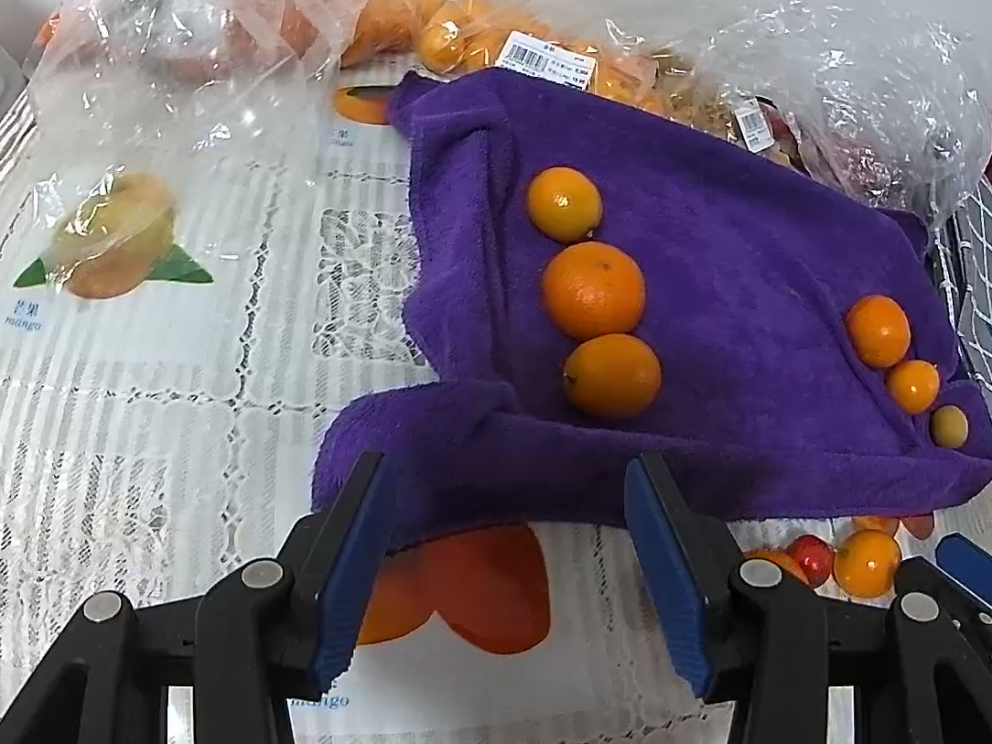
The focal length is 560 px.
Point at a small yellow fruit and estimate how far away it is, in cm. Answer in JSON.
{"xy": [563, 200], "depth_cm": 24.3}
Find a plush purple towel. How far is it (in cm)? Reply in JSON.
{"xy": [766, 420], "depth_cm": 23.8}
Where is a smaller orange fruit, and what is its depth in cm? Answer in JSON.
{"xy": [613, 374], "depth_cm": 19.3}
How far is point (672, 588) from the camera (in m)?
0.082
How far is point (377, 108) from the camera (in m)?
0.284
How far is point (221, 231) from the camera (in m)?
0.210
